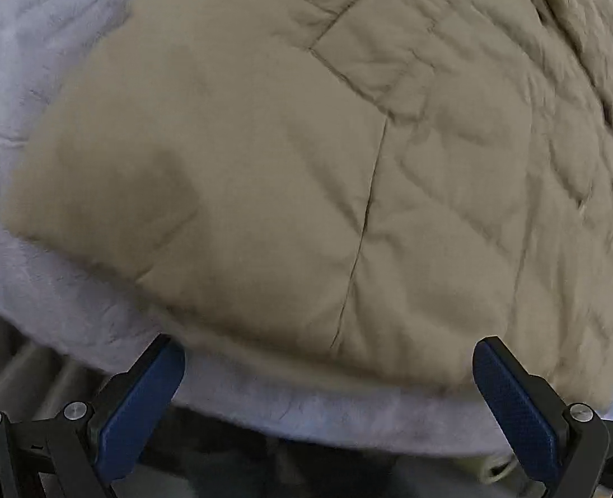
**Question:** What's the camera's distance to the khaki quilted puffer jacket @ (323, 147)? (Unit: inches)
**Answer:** 4.5 inches

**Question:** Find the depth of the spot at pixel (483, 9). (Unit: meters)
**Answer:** 0.142 meters

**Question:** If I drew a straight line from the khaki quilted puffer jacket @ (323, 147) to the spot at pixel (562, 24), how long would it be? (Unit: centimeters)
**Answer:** 30.4 centimeters

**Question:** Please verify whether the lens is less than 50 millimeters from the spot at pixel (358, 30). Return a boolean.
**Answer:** False

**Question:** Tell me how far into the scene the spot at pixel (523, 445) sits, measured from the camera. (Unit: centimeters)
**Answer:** 6.4 centimeters

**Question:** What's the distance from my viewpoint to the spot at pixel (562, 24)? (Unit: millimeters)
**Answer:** 204 millimeters

